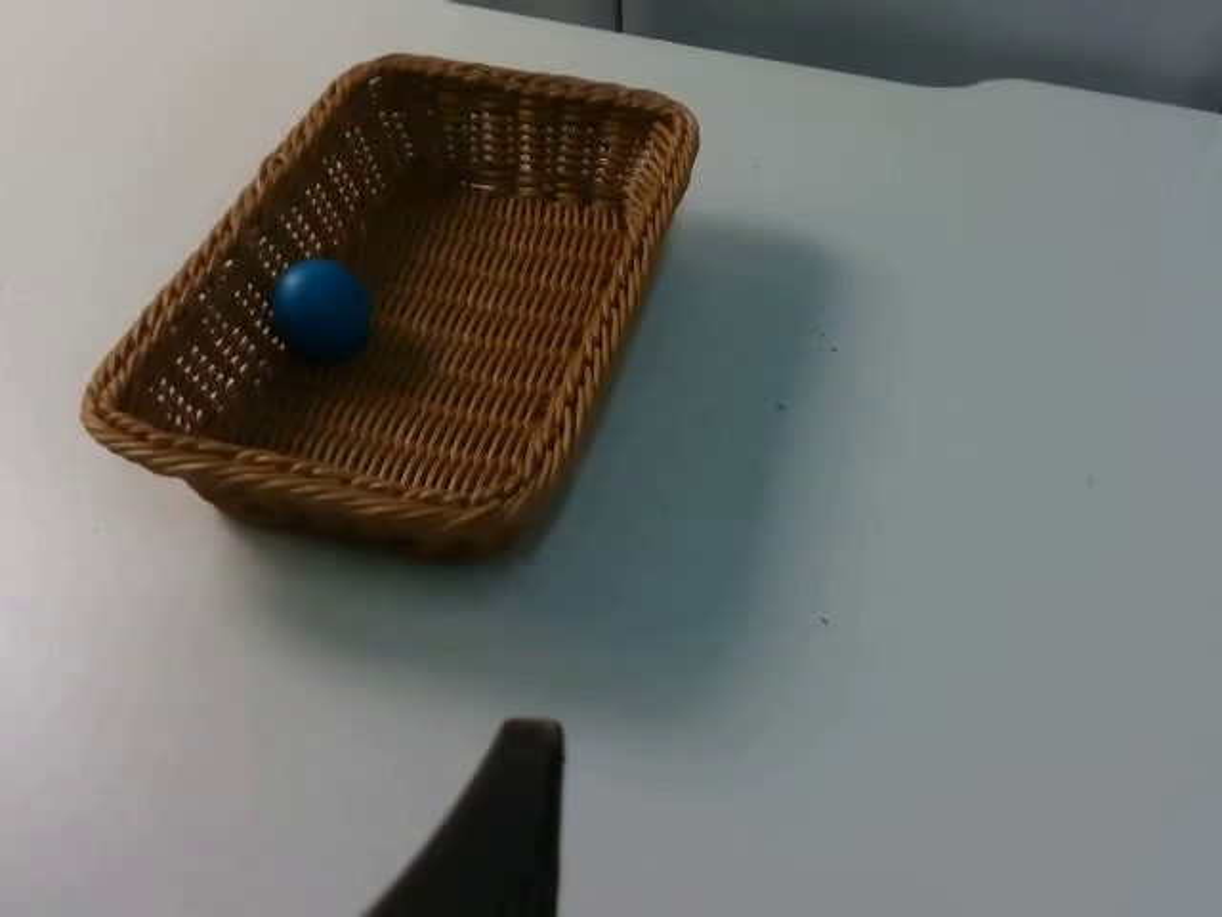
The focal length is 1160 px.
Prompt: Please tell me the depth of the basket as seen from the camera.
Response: 417 millimeters

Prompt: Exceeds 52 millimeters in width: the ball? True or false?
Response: False

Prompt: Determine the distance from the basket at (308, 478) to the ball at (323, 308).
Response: 119 millimeters

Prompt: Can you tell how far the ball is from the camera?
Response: 508 millimeters

